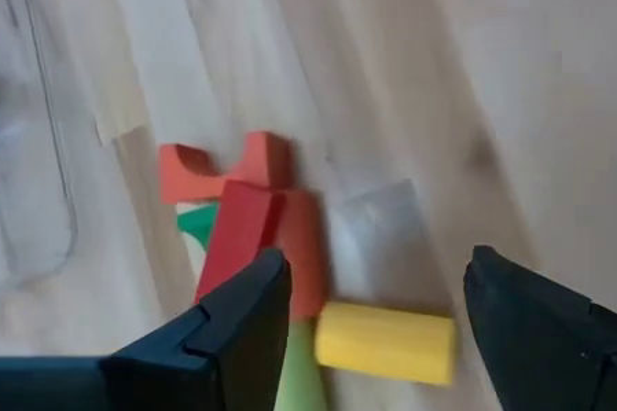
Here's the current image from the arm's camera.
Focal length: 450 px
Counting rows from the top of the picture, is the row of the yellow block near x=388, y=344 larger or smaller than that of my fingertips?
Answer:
larger
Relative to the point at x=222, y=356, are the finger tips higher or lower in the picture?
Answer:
higher
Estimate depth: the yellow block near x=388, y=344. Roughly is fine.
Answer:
19 cm
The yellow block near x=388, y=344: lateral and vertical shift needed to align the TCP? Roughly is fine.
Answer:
1 cm right; 7 cm down
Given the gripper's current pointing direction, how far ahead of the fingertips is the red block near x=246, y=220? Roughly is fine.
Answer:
8 cm
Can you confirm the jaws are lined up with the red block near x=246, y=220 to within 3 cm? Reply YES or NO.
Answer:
NO
